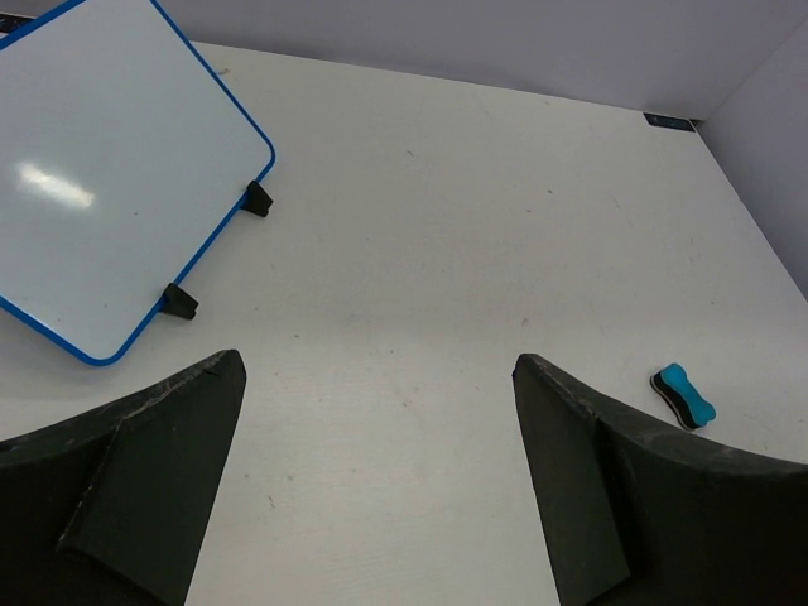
If the left and right halves of the photo were swapped, would the eraser @ (683,395) end up in the left half?
=> yes
To blur out the part of the whiteboard @ (114,177) for privacy, which half of the image can stay sharp, right or left?
=> right
